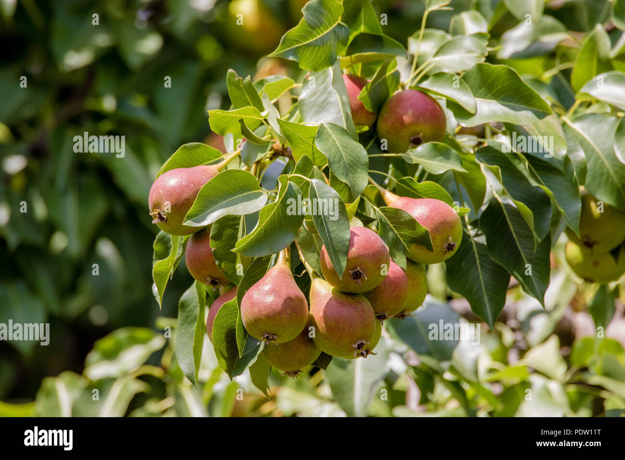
How far is the red blushed pear @ (275, 306) to the green leaf @ (517, 247), in mm? Answer: 264 millimeters
What is the Euclidean distance between pixel (184, 193) and pixel (547, 172), in mm? Answer: 340 millimeters
Give me the range from the camera to pixel (184, 193). Give it in mm. Answer: 735 millimeters
Pixel (281, 215) to pixel (249, 152), how far, in mm? Answer: 78 millimeters
the depth at the red blushed pear @ (275, 306), in mm? Answer: 685 millimeters
